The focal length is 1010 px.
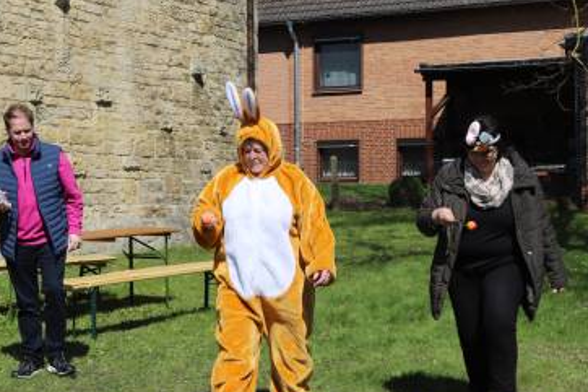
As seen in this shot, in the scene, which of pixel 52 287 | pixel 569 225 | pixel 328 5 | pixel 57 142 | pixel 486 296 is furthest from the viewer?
pixel 328 5

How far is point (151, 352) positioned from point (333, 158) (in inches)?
668

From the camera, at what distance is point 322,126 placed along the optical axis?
94.5ft

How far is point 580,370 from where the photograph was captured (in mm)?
7208

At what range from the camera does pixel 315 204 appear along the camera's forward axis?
5714 millimetres

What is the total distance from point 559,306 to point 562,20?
17.7m

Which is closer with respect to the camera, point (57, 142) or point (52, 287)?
point (52, 287)

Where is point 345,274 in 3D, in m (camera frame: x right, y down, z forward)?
(0.60, 0.92, 11.93)

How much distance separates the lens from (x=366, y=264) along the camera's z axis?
12.6m

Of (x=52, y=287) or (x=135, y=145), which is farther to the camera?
(x=135, y=145)

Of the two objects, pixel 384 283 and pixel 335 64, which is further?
pixel 335 64

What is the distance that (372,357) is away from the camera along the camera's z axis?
7.76 meters

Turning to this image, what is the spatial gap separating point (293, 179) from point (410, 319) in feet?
13.1

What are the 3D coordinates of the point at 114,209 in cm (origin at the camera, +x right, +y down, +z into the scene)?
(-266, 19, 1503)

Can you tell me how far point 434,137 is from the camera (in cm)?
2638

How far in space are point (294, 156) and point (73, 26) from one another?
49.7 ft

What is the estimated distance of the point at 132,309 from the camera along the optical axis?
10140mm

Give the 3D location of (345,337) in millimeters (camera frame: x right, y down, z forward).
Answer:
(435, 1201, 8580)

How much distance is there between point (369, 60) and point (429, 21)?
1.97 metres

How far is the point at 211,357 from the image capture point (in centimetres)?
789

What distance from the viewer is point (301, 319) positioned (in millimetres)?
5603

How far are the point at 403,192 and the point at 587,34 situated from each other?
4960mm

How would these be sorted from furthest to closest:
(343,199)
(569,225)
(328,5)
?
1. (328,5)
2. (343,199)
3. (569,225)
